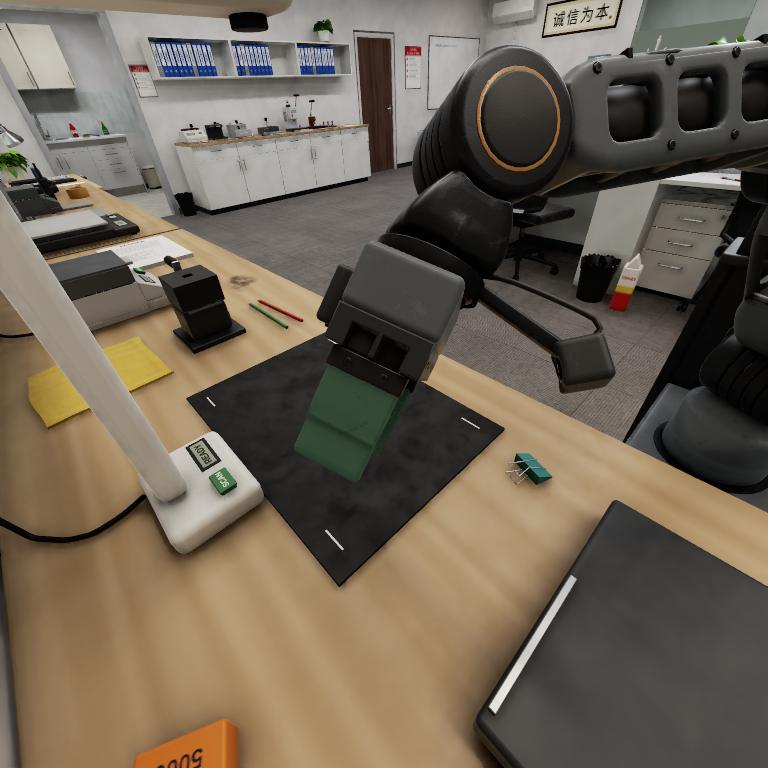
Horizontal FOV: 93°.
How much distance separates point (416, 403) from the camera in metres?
0.543

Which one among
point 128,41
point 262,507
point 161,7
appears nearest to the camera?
point 161,7

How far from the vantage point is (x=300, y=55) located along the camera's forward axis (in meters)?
5.261

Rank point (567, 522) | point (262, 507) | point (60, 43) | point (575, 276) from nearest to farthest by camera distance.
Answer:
point (567, 522) → point (262, 507) → point (575, 276) → point (60, 43)

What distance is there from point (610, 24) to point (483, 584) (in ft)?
31.500

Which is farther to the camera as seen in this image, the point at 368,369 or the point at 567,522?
the point at 567,522

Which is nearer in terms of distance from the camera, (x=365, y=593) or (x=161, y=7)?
(x=161, y=7)

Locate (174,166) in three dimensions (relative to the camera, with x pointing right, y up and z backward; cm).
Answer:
(-291.0, 302.2, -500.7)

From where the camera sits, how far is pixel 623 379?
6.183ft

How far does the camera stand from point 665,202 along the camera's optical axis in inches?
90.28

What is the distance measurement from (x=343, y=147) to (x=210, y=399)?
6697mm

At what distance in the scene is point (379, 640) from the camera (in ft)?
1.024

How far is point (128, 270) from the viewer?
769 millimetres

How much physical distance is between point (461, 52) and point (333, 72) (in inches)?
141.37

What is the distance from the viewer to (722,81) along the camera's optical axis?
0.210 metres

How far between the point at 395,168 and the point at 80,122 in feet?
18.473

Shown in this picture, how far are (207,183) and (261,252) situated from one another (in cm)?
203.7

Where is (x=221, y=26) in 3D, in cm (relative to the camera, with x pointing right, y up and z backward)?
(-212.7, 468.0, -471.9)

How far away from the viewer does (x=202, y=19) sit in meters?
4.565

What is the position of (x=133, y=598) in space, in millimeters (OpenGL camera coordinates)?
(-242, -207, -349)

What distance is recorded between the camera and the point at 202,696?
11.35 inches

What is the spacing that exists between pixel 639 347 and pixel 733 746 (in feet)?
7.567

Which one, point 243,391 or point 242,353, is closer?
point 243,391
